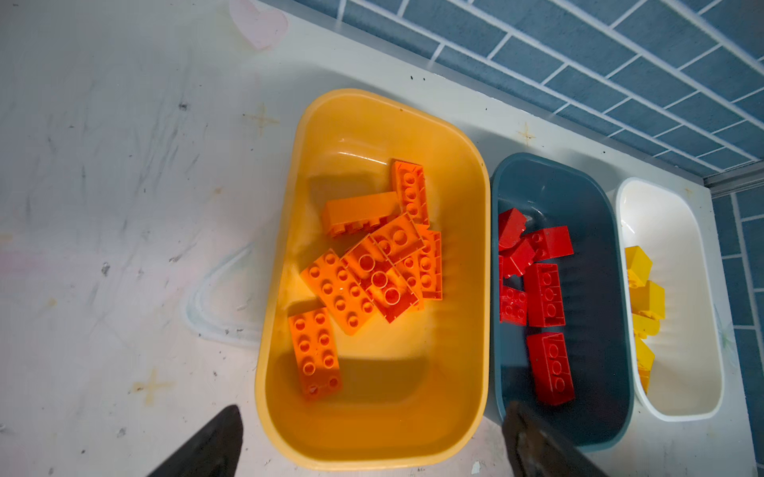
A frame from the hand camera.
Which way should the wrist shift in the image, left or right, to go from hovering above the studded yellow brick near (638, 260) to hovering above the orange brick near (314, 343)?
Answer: left
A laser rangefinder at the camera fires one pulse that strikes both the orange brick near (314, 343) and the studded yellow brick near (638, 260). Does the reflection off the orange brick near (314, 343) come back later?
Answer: no
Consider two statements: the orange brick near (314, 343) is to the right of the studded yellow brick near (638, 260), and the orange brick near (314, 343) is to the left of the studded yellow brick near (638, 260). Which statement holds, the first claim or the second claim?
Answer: the second claim
